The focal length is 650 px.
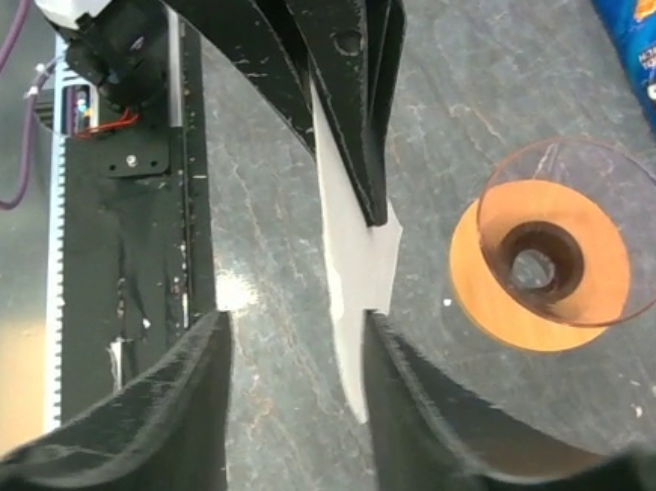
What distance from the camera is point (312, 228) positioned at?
1.991 ft

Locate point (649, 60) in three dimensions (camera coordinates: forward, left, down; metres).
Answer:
(0.615, -0.299, -0.172)

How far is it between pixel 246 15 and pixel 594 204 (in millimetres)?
356

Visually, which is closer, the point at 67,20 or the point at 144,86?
the point at 67,20

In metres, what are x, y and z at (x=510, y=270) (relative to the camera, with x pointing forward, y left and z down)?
(0.452, -0.125, 0.017)

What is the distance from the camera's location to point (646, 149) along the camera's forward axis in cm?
62.8

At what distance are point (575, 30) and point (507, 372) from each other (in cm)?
35.8

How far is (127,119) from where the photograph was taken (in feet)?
2.07

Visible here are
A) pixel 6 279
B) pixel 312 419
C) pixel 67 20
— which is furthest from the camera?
pixel 6 279

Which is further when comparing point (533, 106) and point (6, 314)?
point (533, 106)

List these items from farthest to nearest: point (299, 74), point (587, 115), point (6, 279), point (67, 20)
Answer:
point (587, 115)
point (6, 279)
point (67, 20)
point (299, 74)

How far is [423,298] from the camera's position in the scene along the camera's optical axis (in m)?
0.59

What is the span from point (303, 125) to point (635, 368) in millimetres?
476

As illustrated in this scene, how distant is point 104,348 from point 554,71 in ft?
1.66

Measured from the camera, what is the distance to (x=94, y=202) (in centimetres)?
61.3

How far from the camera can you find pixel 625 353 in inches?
22.45

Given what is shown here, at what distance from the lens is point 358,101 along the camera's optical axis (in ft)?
0.65

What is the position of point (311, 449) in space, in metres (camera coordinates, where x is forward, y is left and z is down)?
(0.547, 0.014, 0.173)

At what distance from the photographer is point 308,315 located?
1.908ft

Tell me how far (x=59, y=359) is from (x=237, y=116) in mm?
283

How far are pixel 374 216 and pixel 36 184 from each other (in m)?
0.49

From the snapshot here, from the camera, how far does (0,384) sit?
1.843 ft
